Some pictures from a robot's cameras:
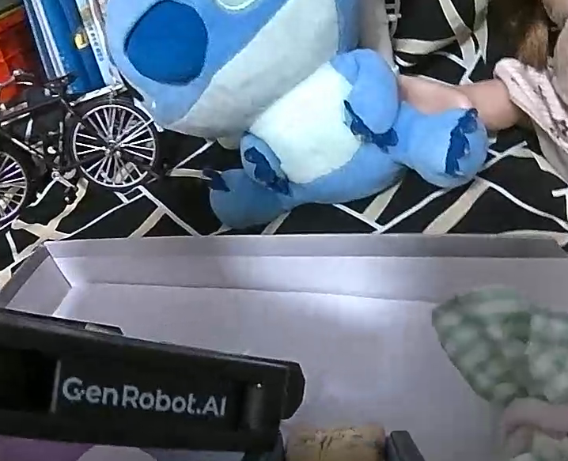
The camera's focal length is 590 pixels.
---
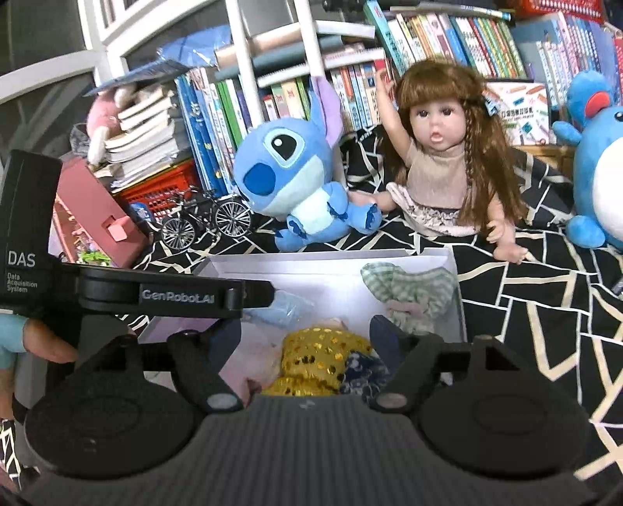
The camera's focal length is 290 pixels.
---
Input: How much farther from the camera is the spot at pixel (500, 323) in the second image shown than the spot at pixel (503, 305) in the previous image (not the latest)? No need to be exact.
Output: 7 cm.
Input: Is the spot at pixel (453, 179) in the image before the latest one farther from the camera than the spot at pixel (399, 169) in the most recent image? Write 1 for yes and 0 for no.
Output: 0
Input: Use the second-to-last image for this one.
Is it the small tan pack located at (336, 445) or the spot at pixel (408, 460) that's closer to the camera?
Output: The spot at pixel (408, 460).
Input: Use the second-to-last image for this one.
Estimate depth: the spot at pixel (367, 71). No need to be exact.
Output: 28 cm.
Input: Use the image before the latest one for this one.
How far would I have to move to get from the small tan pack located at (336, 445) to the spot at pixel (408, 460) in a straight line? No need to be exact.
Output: 5 cm.
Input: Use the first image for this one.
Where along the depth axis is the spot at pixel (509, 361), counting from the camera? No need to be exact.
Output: 14 cm.
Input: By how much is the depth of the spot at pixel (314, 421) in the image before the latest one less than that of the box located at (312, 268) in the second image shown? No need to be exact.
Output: 13 cm.
